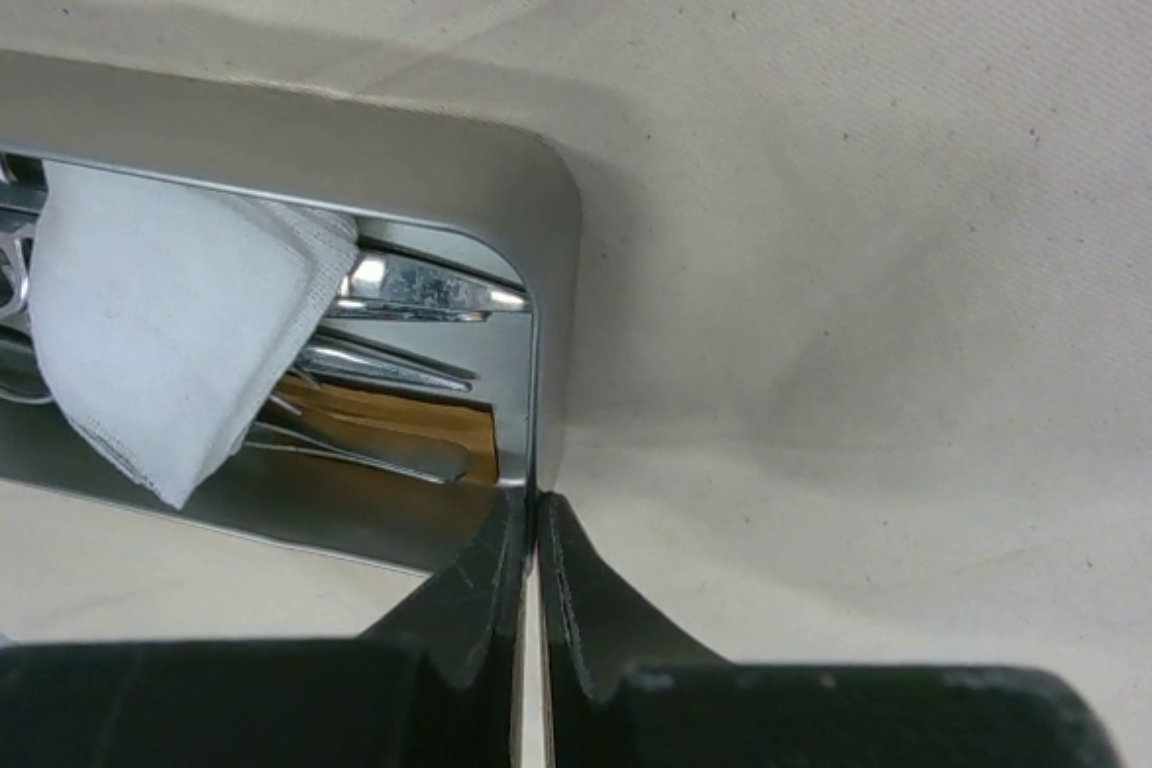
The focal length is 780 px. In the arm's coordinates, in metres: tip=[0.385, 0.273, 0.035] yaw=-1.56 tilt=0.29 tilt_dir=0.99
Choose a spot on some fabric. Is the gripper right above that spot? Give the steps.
Fabric: at (163, 338)
Spot straight below the gripper: (553, 445)
Error right in the image ≈ -0.067 m
Error up in the image ≈ 0.032 m
Image right, in the arm's axes = (cos(yaw), sin(yaw)) = (cos(-1.56), sin(-1.56)) = (0.011, -1.000)
Image up, in the arm's axes = (-sin(yaw), cos(yaw)) = (1.000, 0.011)
Move = error right · image right + error up · image up = -0.067 · (0.011, -1.000) + 0.032 · (1.000, 0.011) = (0.031, 0.067) m
Goal = tip + move = (0.385, 0.273) + (0.031, 0.067) = (0.416, 0.340) m
Distance to move = √(0.031² + 0.067²) = 0.074 m
Lined up (within 0.02 m)? 0.074 ≥ 0.02, so no
